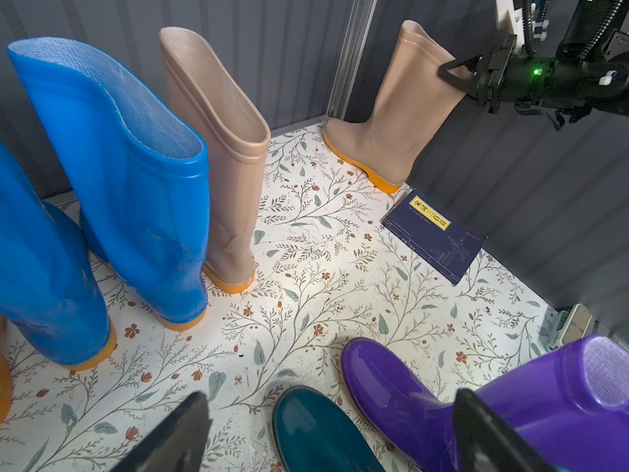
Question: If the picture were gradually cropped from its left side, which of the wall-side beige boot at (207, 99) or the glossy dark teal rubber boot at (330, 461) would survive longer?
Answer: the glossy dark teal rubber boot

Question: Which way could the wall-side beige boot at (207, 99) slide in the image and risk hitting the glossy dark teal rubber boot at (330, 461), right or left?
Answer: right

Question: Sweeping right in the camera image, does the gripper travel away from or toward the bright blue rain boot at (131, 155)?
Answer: away from

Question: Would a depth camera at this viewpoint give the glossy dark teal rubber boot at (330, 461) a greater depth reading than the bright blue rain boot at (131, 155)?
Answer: yes

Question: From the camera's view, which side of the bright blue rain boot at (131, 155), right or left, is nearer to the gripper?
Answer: right

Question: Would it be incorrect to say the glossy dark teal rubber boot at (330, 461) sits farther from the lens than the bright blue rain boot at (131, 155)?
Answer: no

